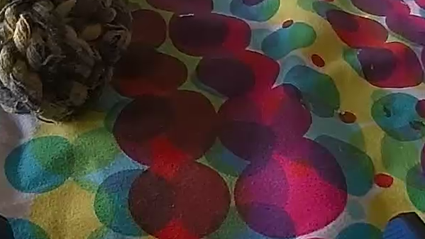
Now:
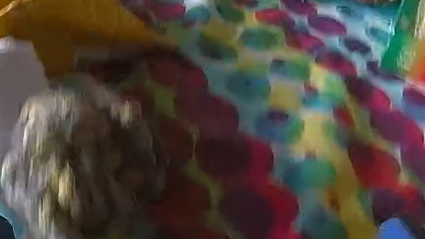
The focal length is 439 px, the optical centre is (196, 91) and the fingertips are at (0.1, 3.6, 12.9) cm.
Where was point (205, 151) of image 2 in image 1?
[179, 33]
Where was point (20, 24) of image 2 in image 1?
out of view
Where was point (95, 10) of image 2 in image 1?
out of view
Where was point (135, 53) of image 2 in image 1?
out of view
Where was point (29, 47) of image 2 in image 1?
out of view
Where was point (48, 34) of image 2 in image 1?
out of view
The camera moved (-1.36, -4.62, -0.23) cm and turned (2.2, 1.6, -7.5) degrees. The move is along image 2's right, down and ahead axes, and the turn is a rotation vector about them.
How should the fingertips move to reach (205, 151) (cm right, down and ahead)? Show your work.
In image 1: (179, 33)
Lens distortion: small
Without the rotation = (179, 33) rotated by (-2.2, -1.6, 7.5) degrees = (173, 47)
Shift in y = 47 - 151 = -104 px
Pixels from centre = 47 - 91 = -44 px
Depth = (focal length · move down - pixels from centre · move ahead) / shift = (439 · (-4.62) - (-44) · (-0.23)) / (-104) = (-2028.18 - 10.12) / (-104) = -2038.3 / (-104) = 19.6 cm
Right of the camera = (x - centre x) · depth / focal length = (205 - 196) · 19.6 / 439 = 0.4 cm
Down from the camera = (y - centre y) · depth / focal length = (151 - 91) · 19.6 / 439 = 2.7 cm
From the fingertips = (right, down, depth) - fingertips = (0.4, 2.7, 19.6) - (0.1, 3.6, 12.9) = (0.3, -0.9, 6.7) cm
Between the fingers? no
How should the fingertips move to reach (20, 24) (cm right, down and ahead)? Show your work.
In image 1: out of view, so can't triangulate
Depth ≈ 18.8 cm
Right of the camera ≈ -8.1 cm
Down from the camera ≈ -3.0 cm
From the fingertips = (right, down, depth) - fingertips = (-8.1, -3.0, 18.8) - (0.1, 3.6, 12.9) = (-8.2, -6.6, 5.9) cm
Between the fingers? no
